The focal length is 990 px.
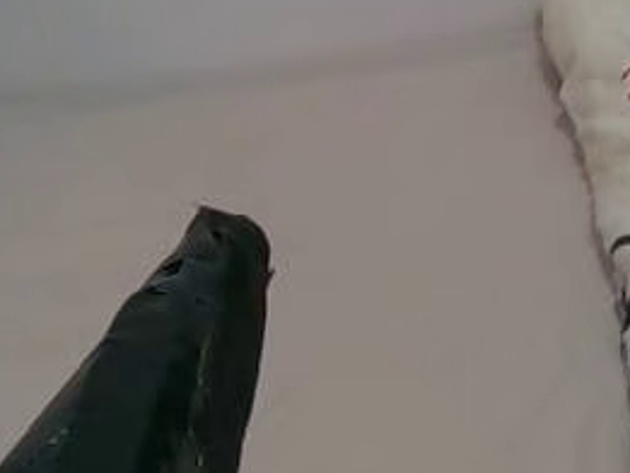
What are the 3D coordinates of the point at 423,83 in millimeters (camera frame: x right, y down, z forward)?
(98, -138, 880)

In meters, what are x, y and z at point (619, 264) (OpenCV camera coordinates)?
(0.195, 0.018, 0.623)

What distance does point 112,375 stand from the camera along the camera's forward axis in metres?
0.077

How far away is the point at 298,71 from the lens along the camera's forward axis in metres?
0.928

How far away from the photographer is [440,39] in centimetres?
91.9

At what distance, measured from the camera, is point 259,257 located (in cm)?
10.6

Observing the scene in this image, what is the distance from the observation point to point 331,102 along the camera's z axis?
2.892ft

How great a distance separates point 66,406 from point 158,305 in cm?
1.2

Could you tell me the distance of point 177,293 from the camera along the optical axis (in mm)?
87

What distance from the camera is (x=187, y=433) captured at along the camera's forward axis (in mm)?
76

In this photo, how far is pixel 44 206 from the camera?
2.723 ft

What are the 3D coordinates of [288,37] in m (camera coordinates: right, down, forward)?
(-0.024, -0.186, 0.918)

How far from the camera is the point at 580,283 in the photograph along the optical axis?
0.669 m

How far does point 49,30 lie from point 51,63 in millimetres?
35
